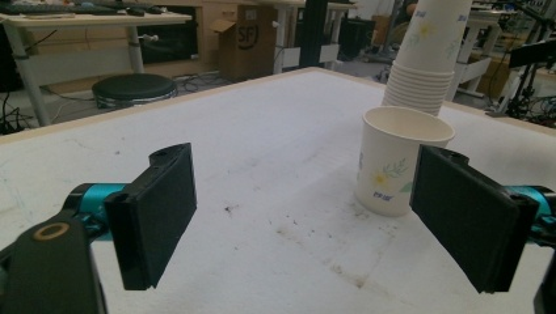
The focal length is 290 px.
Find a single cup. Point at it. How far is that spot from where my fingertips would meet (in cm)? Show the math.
Where the fingertips would meet: at (302, 175), depth: about 11.4 cm
Single cup: at (394, 160), depth: about 22.6 cm
Forward = object depth - fingertip depth = 22.6 - 11.4 = 11.2 cm
Right of the fingertips: about 8.3 cm
Down from the fingertips: about -0.5 cm
Distance = sqrt(forward^2 + right^2 + down^2) = sqrt(11.2^2 + 8.3^2 + (-0.5)^2) = 13.9 cm
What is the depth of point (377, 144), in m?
0.229
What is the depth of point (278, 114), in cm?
44.3
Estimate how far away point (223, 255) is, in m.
0.204
